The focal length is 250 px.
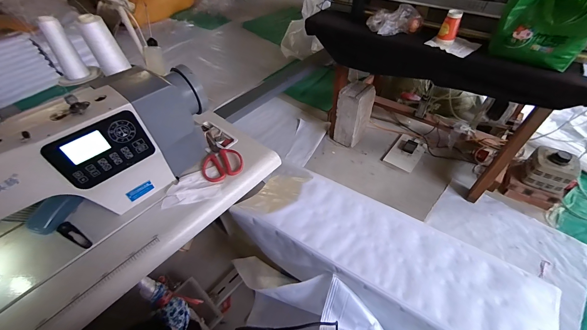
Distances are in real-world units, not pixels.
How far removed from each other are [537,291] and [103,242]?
1.033 metres

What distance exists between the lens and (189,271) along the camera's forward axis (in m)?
1.241

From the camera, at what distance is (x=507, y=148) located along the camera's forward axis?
1.163 metres

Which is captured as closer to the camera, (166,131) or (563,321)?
(166,131)

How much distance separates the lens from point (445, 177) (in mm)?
1540

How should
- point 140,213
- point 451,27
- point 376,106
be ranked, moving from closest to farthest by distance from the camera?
point 140,213 < point 451,27 < point 376,106

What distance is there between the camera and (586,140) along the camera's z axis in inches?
59.09

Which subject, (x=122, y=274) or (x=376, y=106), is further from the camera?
(x=376, y=106)

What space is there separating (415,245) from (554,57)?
0.816 m

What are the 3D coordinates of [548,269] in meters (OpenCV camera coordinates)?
(1.172, 0.481, 1.162)

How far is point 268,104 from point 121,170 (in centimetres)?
162.4

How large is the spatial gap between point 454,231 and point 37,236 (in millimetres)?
1522

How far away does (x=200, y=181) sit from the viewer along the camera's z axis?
612 mm

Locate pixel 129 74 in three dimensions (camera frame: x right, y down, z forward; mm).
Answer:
(-360, -199, 555)

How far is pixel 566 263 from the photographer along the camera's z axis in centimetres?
117.7

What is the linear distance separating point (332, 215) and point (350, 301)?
248mm

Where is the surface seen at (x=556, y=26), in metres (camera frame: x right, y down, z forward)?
(0.830, -0.436, 0.797)

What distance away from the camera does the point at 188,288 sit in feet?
3.568

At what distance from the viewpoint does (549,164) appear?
128.6 centimetres

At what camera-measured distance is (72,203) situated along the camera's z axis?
22.55 inches

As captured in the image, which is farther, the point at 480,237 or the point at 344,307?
the point at 480,237

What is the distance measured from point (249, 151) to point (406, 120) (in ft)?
5.215

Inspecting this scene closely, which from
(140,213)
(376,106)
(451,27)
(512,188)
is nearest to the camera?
(140,213)
